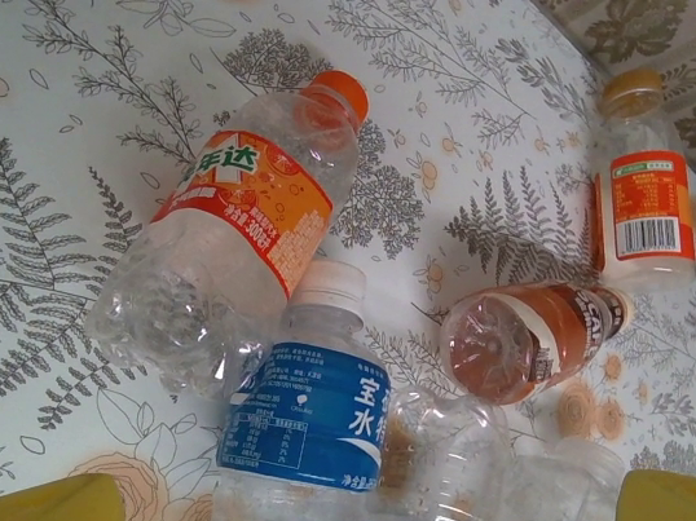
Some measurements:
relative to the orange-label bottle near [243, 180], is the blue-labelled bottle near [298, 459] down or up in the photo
Down.

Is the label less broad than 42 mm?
No.

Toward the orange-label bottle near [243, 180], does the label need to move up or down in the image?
Up.

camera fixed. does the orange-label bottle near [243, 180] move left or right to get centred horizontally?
Right.

